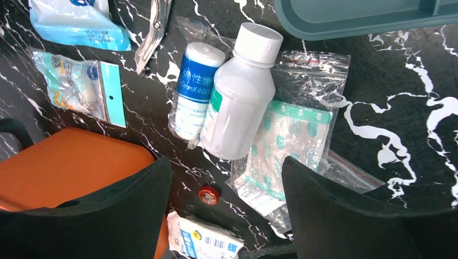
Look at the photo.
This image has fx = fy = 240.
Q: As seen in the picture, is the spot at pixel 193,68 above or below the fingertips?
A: above
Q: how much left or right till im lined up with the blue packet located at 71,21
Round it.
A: 13 cm left
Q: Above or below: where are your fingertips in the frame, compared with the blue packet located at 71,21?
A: below
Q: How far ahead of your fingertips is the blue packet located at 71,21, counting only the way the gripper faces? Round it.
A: 12 cm
